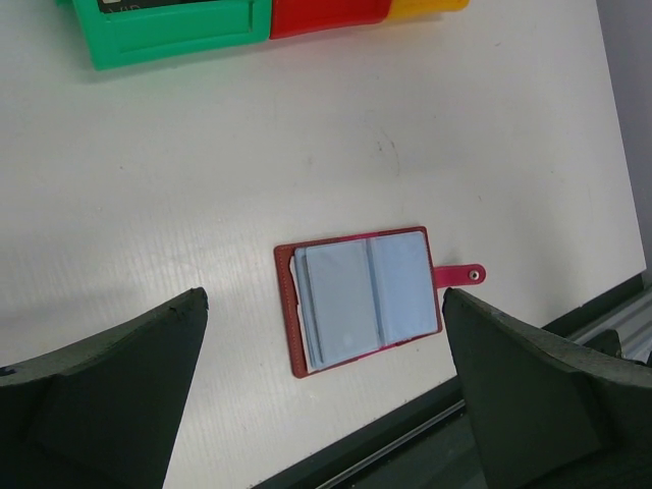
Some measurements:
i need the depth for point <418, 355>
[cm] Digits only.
37.3
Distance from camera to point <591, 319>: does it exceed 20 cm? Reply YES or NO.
YES
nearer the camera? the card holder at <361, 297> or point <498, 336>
point <498, 336>
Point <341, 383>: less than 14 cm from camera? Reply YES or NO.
NO
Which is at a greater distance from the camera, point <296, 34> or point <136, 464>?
point <296, 34>
